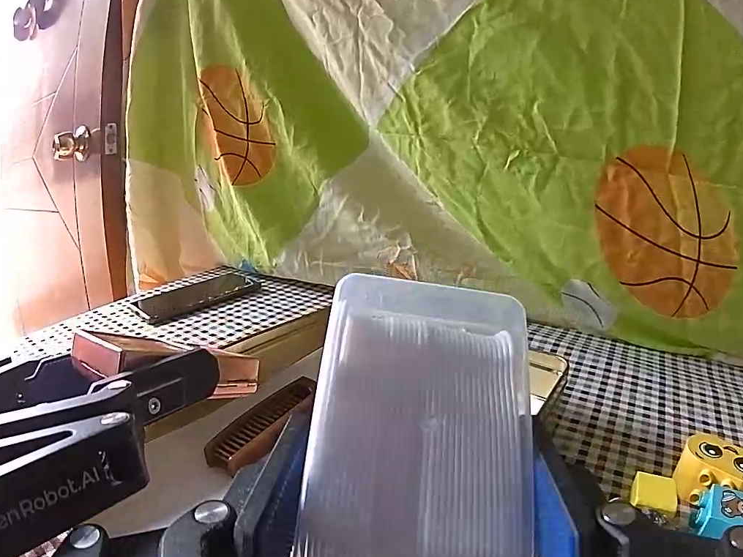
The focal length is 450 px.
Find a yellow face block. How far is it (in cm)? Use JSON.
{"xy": [708, 460], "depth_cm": 21.7}
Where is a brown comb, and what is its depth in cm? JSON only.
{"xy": [253, 433], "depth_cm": 24.8}
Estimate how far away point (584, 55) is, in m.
0.345
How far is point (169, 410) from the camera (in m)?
0.128
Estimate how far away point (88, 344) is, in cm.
13.3
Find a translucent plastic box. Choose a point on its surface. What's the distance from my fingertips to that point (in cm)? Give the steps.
Where the fingertips would meet: at (415, 432), depth ~ 12.9 cm
Translucent plastic box: at (416, 493), depth ~ 9.1 cm
Ahead = object depth - fingertip depth = 9.1 - 12.9 = -3.8 cm
Right of the fingertips ~ 0.0 cm
Down from the fingertips ~ 0.3 cm
Straight-line distance = sqrt(ahead**2 + right**2 + down**2) = sqrt((-3.8)**2 + 0.0**2 + 0.3**2) = 3.8 cm
